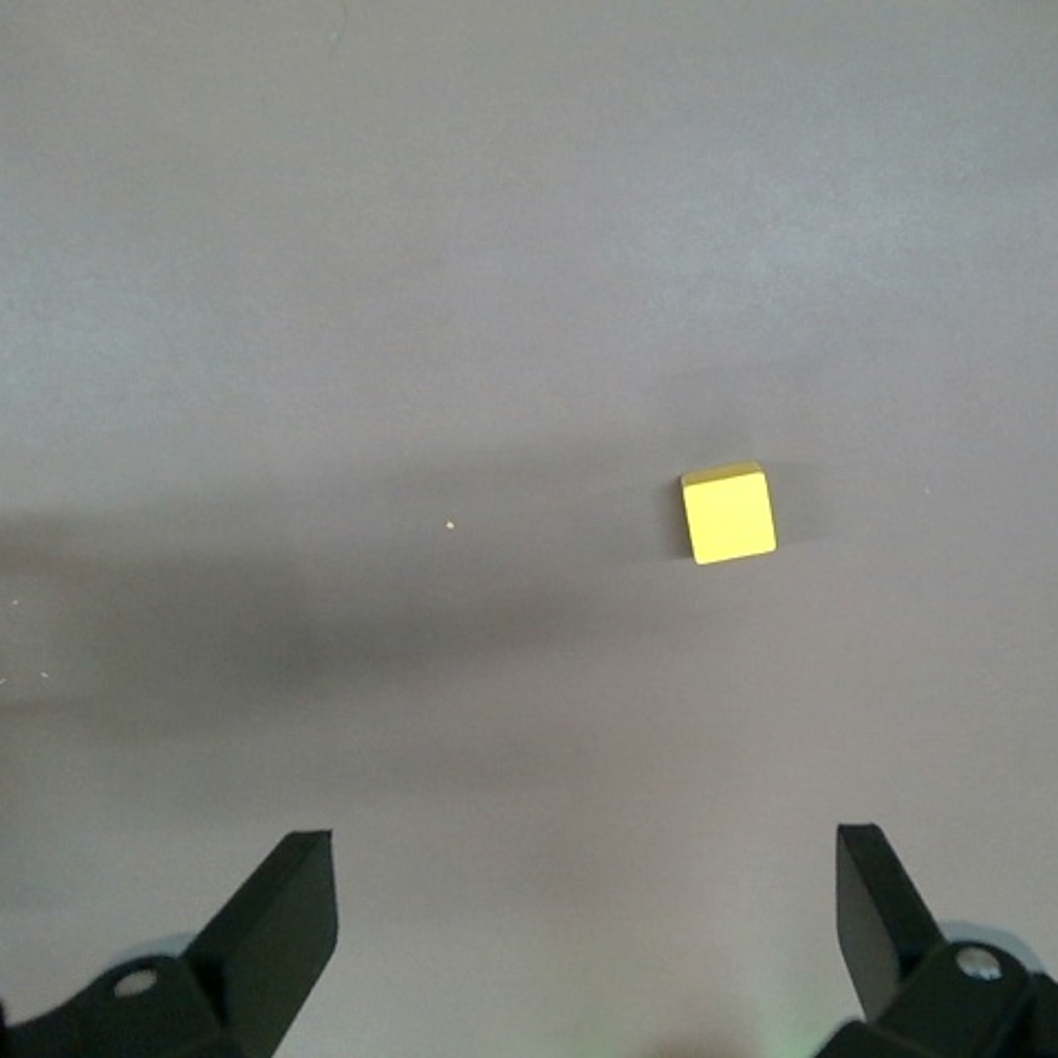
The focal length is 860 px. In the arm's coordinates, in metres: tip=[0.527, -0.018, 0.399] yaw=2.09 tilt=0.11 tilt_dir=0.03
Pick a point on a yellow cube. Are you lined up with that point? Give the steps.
Yellow cube: pixel (728, 497)
Spot straight below the gripper: (652, 490)
Offset right in the image ~ 0.048 m
Offset up in the image ~ 0.001 m
Image right, in the arm's axes = (cos(yaw), sin(yaw)) = (cos(2.09), sin(2.09)) = (-0.496, 0.868)
Image up, in the arm's axes = (-sin(yaw), cos(yaw)) = (-0.868, -0.496)
Move = offset right * image right + offset up * image up = 0.048 * (-0.496, 0.868) + 0.001 * (-0.868, -0.496) = (-0.025, 0.041) m
Goal = tip + move = (0.527, -0.018) + (-0.025, 0.041) = (0.502, 0.023) m
Distance to move = sqrt((-0.025)**2 + 0.041**2) = 0.048 m
Lined up (within 0.02 m)? 0.048 >= 0.02, so no
